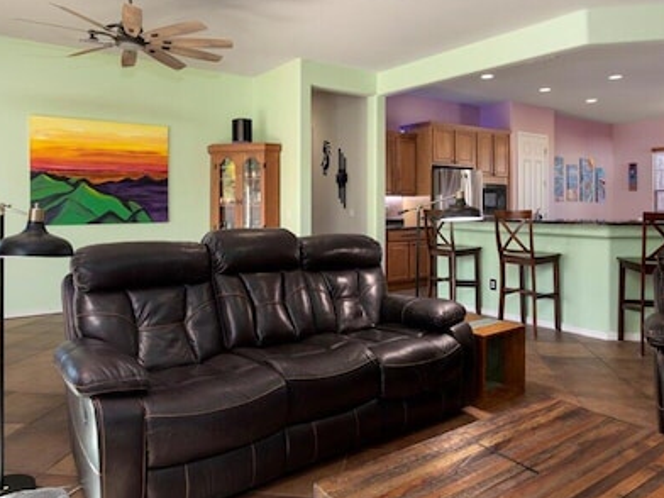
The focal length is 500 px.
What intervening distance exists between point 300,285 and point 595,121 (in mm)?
8589

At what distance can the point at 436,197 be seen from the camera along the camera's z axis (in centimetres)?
714

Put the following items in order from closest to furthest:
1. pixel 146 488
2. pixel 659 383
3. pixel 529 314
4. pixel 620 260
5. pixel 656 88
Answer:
pixel 146 488, pixel 659 383, pixel 620 260, pixel 529 314, pixel 656 88

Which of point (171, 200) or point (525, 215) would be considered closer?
point (525, 215)

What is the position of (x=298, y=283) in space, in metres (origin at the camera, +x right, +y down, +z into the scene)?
(-0.20, 0.20, 3.04)

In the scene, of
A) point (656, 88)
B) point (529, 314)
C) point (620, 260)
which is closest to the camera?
point (620, 260)

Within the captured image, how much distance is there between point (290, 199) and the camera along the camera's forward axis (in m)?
5.65

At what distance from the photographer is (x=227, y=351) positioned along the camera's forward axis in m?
2.67

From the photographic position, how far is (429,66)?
5.33 metres

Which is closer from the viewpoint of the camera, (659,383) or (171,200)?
(659,383)

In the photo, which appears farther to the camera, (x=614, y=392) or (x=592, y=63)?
(x=592, y=63)

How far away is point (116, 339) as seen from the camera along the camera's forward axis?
2373mm

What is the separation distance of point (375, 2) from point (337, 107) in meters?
2.55

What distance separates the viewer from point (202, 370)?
2342 mm

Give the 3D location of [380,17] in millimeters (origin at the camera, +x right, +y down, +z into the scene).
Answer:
(412, -1975, 4170)

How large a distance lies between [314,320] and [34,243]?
1550mm

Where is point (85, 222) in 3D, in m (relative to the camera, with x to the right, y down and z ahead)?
(-2.59, -0.29, 5.30)

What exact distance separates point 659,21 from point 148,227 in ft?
17.3

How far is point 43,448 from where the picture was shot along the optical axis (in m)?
2.52

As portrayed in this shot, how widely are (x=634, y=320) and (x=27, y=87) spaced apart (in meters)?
6.12

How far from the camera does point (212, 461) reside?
1989 millimetres

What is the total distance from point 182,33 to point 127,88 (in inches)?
87.7

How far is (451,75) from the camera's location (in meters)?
5.14
